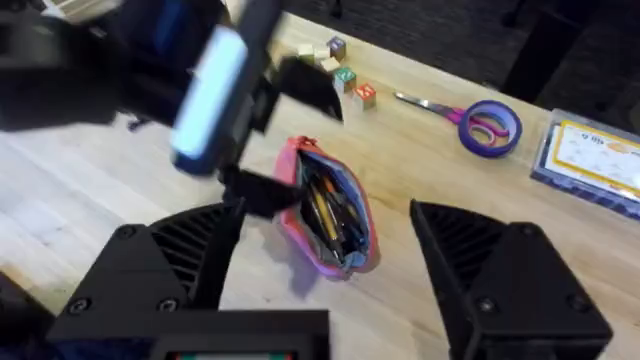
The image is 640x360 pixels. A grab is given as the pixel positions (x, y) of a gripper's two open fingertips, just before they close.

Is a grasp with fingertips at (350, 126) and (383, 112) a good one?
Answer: No

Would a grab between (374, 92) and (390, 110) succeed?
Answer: No

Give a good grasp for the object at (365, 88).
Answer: [[349, 93], [379, 108]]

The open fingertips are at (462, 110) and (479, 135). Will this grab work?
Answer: Yes

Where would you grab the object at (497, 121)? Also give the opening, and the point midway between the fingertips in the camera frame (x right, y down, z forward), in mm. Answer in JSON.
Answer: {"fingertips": [[477, 136], [524, 148]], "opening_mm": 77, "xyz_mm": [299, -56, 619]}

